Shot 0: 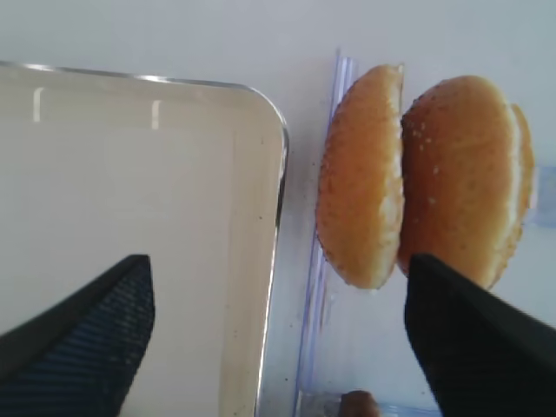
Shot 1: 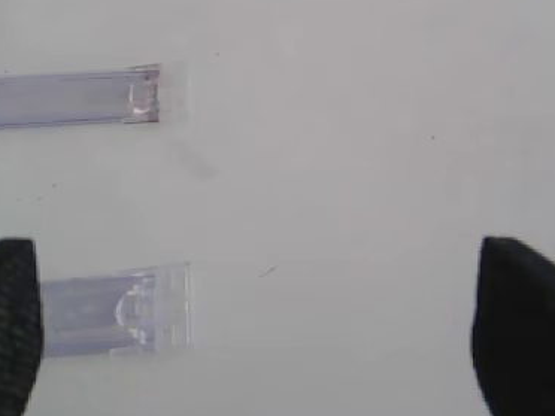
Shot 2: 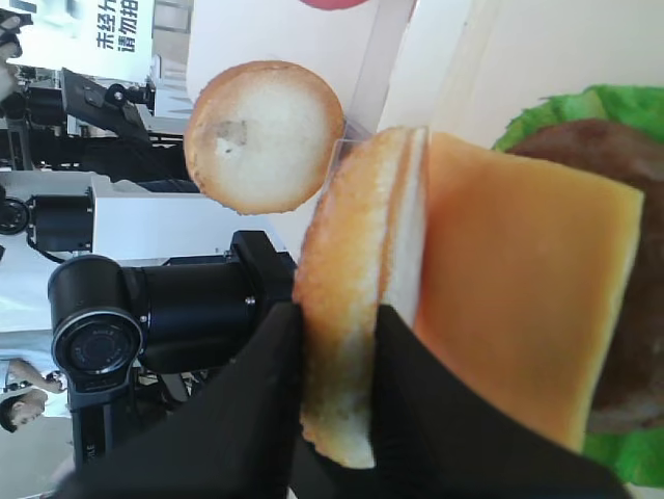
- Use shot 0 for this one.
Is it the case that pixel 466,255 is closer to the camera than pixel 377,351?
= Yes.
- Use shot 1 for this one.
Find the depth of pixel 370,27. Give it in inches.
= 16.9
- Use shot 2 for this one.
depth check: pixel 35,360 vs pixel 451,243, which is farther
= pixel 35,360
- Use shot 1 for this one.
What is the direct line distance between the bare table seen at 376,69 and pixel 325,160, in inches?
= 2.8
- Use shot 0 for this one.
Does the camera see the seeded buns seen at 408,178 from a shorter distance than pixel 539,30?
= Yes.
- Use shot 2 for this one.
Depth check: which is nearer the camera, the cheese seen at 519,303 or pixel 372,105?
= cheese seen at 519,303
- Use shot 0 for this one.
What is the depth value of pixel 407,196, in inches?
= 6.4
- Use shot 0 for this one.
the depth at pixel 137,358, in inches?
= 4.4
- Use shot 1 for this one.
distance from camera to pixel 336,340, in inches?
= 12.9
